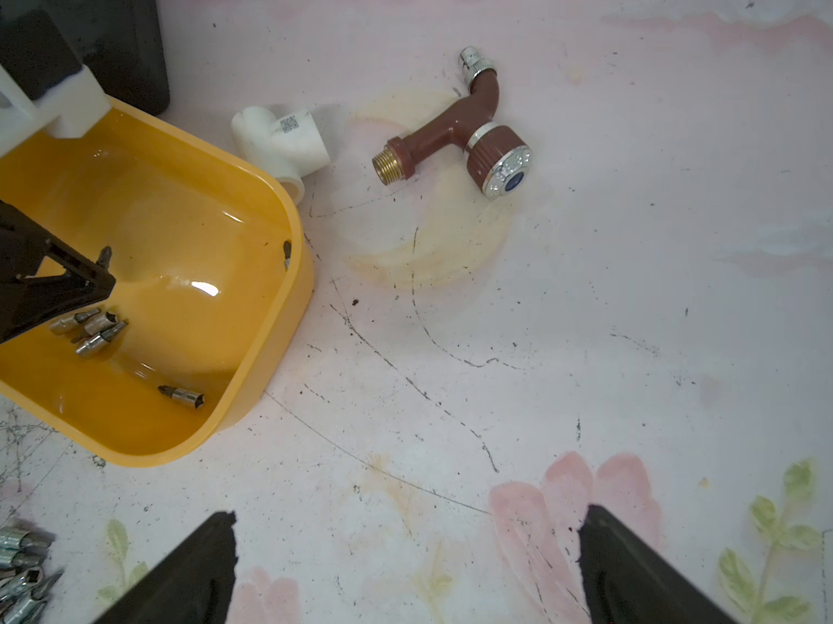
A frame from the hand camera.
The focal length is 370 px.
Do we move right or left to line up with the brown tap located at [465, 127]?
Right
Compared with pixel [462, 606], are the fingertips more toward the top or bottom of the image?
Top
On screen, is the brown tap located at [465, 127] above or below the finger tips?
Above
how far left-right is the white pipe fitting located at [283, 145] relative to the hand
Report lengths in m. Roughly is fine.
0.08 m left
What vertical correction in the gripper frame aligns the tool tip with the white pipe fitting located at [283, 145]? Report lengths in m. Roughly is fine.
0.08 m up
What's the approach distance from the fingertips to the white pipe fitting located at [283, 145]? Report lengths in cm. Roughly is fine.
20 cm
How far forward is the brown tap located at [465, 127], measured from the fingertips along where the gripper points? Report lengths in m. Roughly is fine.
0.22 m
